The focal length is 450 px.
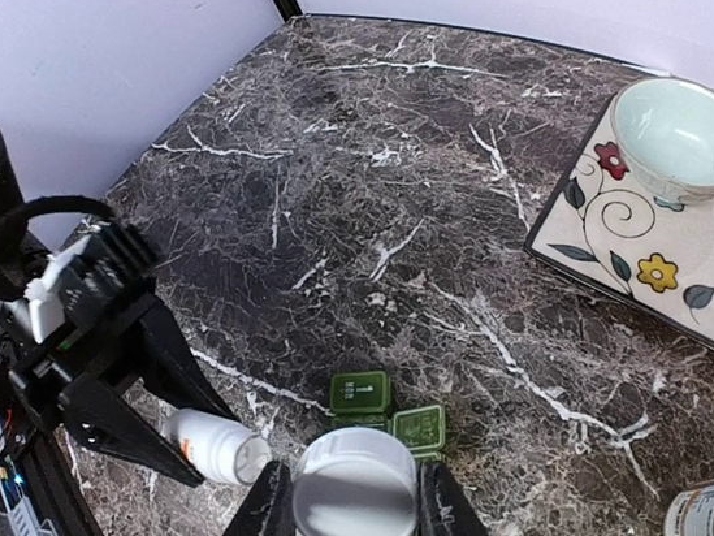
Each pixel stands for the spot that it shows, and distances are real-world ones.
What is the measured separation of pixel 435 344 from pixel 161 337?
0.626 ft

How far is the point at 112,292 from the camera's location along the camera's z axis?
0.464 ft

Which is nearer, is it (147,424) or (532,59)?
(147,424)

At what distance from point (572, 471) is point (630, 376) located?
0.075 metres

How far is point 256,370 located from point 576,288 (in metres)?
0.261

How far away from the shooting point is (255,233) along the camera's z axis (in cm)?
44.3

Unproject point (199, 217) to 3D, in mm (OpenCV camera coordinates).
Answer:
(-180, -57, 487)

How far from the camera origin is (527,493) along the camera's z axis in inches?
9.61

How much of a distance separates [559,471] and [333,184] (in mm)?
329

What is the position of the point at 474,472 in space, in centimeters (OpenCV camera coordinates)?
(7.6, 13.3, 26.3)

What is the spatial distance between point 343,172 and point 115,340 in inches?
11.82

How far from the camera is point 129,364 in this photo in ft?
0.744

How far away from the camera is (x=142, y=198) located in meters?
0.558

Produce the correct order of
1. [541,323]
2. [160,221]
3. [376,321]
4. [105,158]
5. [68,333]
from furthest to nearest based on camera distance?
1. [105,158]
2. [160,221]
3. [376,321]
4. [541,323]
5. [68,333]

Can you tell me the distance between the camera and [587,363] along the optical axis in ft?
0.896

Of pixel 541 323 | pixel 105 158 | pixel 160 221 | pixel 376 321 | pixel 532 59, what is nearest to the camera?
pixel 541 323

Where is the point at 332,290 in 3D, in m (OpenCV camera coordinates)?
(-0.021, 0.019, 0.375)

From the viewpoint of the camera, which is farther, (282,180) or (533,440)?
(282,180)

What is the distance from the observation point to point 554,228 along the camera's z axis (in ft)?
1.039

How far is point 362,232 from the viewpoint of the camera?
39.7 cm

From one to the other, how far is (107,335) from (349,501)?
169 mm

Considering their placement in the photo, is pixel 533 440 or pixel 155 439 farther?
pixel 533 440

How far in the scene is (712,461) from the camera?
0.206m
